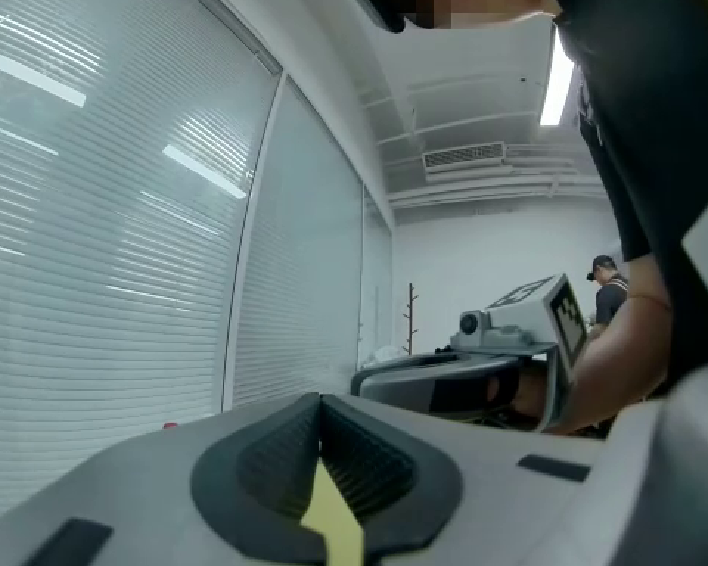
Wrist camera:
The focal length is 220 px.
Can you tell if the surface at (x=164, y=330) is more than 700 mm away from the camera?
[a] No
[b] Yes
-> [a] No
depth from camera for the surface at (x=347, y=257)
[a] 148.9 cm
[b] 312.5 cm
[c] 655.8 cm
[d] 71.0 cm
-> [a] 148.9 cm
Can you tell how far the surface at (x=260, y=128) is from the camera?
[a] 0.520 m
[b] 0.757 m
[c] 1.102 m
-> [b] 0.757 m
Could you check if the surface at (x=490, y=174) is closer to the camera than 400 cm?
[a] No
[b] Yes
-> [b] Yes
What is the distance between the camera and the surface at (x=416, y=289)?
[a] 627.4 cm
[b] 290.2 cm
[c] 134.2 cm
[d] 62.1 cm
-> [b] 290.2 cm
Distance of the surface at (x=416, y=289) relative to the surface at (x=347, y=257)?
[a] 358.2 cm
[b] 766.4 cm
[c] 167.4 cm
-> [c] 167.4 cm
